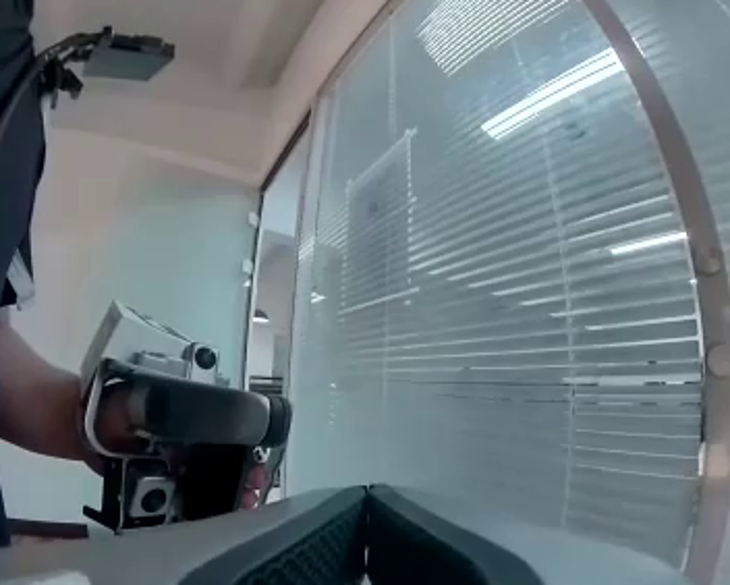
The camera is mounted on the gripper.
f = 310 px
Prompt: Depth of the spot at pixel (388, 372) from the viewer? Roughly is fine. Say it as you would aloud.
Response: sixty-seven centimetres

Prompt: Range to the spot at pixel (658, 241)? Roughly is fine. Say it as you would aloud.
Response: twenty-eight centimetres

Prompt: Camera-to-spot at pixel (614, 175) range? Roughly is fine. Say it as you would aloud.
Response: thirty-four centimetres

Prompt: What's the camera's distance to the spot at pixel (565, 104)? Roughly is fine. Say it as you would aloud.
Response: forty-one centimetres

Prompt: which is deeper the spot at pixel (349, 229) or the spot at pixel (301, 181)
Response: the spot at pixel (301, 181)

